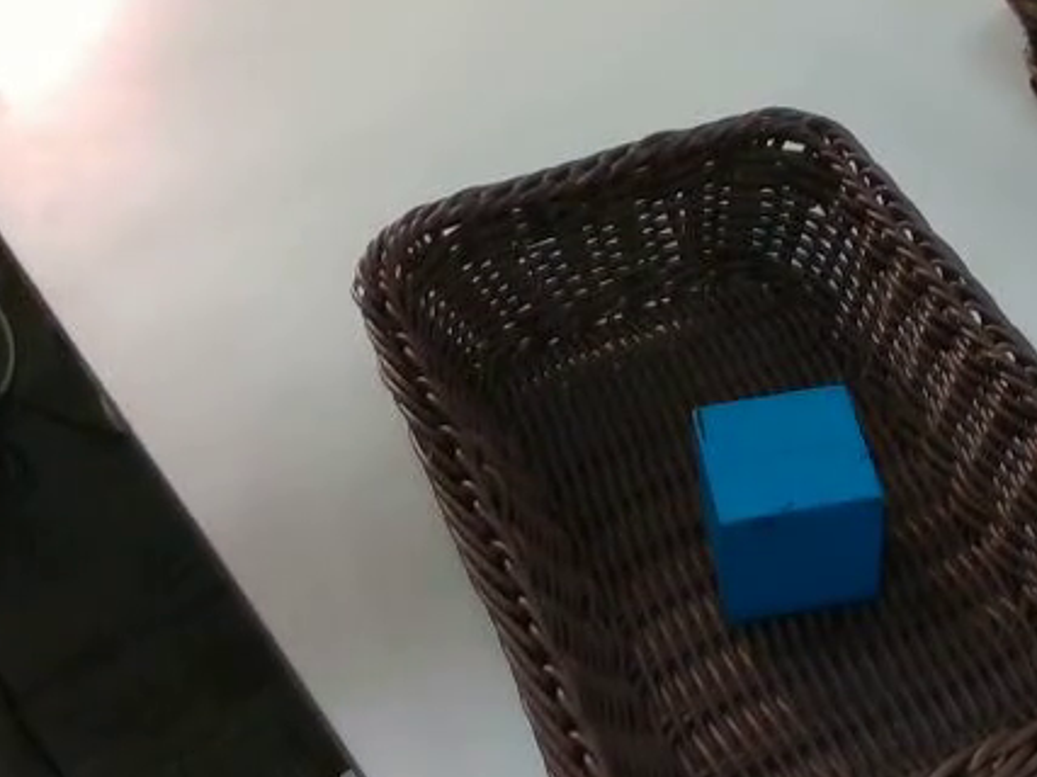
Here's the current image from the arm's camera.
(1) gripper aperture needed for the blue cube?
[a] 20 centimetres
[b] 10 centimetres
[c] 5 centimetres
Solution: [c]
